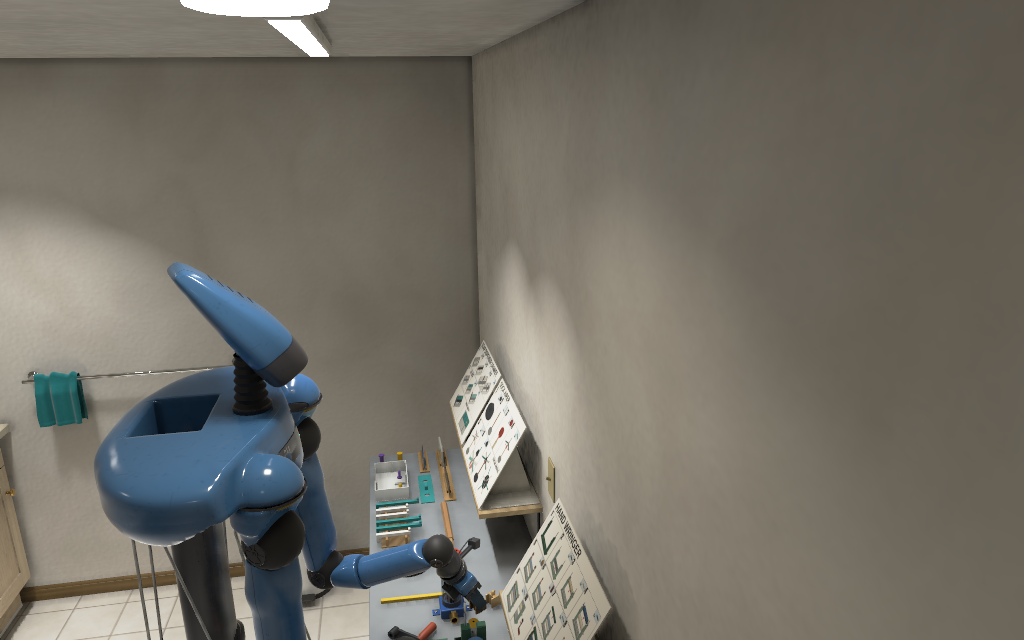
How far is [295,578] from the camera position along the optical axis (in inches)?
54.81

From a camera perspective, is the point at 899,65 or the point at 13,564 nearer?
the point at 899,65

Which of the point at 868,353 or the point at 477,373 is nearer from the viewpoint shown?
the point at 868,353

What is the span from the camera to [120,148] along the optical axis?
9.909 ft

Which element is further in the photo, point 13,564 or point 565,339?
point 13,564

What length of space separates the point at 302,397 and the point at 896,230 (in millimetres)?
1359

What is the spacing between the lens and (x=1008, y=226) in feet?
1.72

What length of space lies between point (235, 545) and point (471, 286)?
173.5 cm

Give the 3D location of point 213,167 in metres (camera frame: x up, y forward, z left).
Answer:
(0.648, 3.105, 1.268)

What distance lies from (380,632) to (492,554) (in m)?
0.47

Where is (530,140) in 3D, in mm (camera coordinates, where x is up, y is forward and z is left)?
(516, 2100, -53)

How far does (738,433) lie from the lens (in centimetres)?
95.5

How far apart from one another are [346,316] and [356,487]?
0.89 metres

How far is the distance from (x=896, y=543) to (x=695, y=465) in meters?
0.44

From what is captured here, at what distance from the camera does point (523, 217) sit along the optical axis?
2.28 meters

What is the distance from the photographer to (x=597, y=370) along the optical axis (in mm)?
1581

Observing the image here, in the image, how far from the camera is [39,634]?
326.3 cm

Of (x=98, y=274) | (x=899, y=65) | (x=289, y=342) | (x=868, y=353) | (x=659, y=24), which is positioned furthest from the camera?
(x=98, y=274)

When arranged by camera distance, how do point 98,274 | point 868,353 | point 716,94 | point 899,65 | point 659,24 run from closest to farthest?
1. point 899,65
2. point 868,353
3. point 716,94
4. point 659,24
5. point 98,274

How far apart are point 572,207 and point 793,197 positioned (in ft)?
3.04

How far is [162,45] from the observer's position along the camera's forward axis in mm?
2394

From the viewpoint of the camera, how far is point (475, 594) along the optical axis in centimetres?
183.9

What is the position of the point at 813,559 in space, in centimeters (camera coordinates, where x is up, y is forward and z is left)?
(-26.2, 80.1, -33.0)
